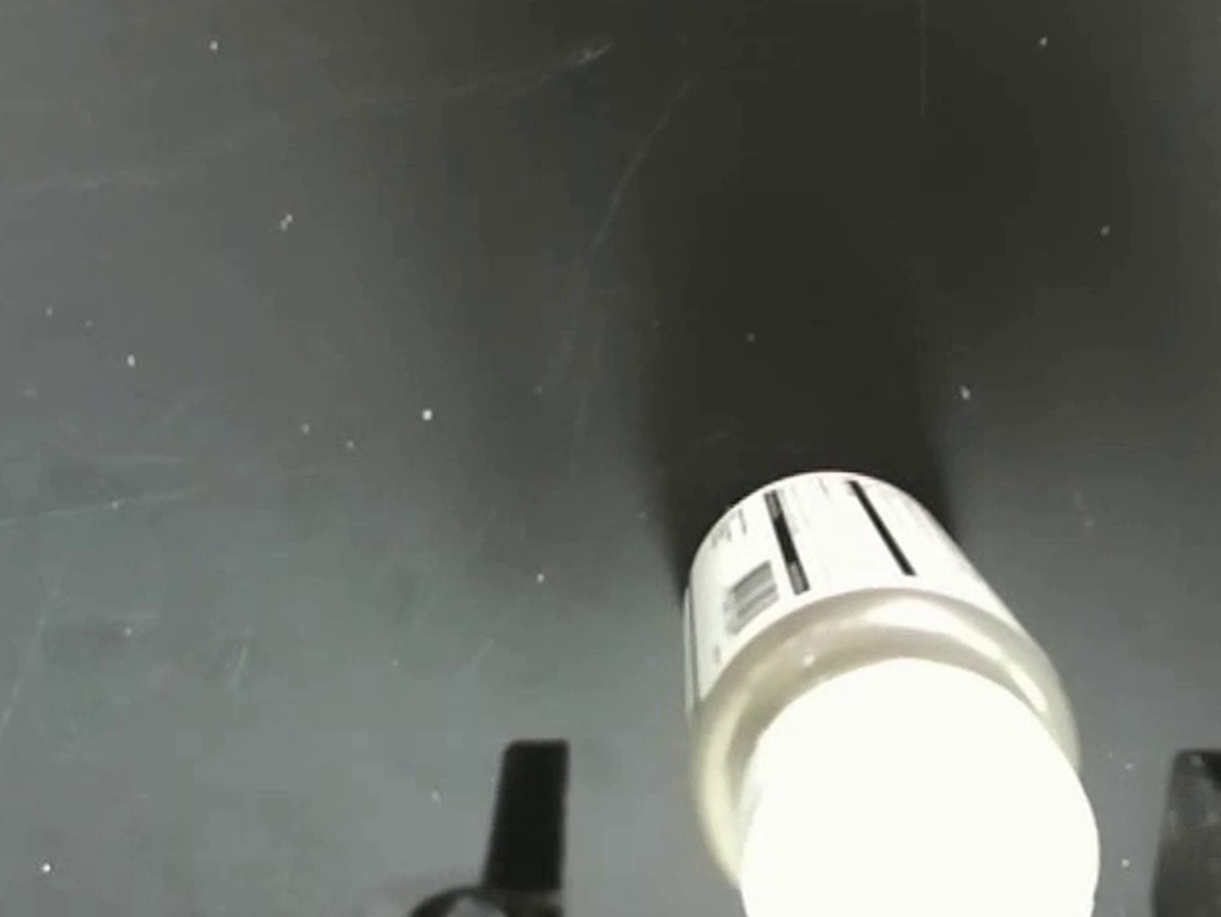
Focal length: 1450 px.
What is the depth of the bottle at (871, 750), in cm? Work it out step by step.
Physical size: about 4.8 cm
Endpoints: (693, 790), (1070, 707)
Apparent size = sqrt((1070 - 693)^2 + (790 - 707)^2) = 386 px
Distance = focal length * physical size / apparent size = 1450 * 4.8 / 386 = 18.0 cm
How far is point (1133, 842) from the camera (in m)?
0.279
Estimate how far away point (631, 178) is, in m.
0.242
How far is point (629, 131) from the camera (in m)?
0.240
